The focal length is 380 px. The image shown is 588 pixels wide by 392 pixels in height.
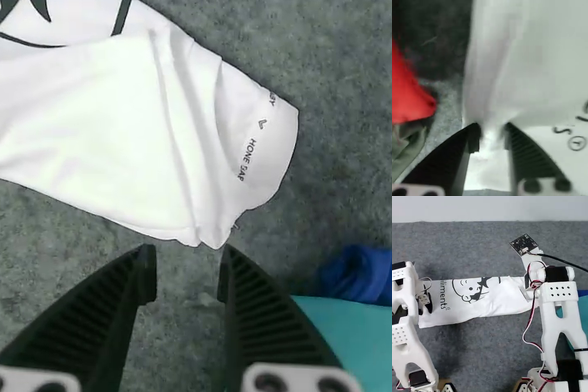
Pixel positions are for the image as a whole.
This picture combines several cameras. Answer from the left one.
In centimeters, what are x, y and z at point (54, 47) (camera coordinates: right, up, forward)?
(-7.8, 8.2, 20.5)

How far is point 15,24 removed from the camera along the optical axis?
0.662 feet

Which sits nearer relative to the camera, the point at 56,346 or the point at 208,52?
the point at 56,346

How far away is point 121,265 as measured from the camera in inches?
4.62

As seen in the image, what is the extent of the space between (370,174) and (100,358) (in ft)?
0.724

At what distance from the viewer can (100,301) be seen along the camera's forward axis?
0.100 m

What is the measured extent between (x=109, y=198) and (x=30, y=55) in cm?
8.8

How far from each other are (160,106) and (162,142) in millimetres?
20

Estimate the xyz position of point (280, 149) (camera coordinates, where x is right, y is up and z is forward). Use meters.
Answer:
(0.051, 0.028, 0.231)

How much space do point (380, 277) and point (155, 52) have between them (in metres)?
0.181

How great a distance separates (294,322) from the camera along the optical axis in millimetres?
94

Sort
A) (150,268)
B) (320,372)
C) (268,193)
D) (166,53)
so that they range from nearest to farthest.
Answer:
(320,372) → (150,268) → (166,53) → (268,193)

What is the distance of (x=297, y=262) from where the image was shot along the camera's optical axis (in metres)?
0.250

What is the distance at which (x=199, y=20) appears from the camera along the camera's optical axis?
219mm

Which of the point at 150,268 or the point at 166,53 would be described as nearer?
the point at 150,268

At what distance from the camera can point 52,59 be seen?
203mm

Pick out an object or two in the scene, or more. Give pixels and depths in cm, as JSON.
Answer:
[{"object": "white shirt", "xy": [102, 137], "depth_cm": 20.7}]

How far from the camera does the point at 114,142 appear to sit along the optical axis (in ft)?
0.684
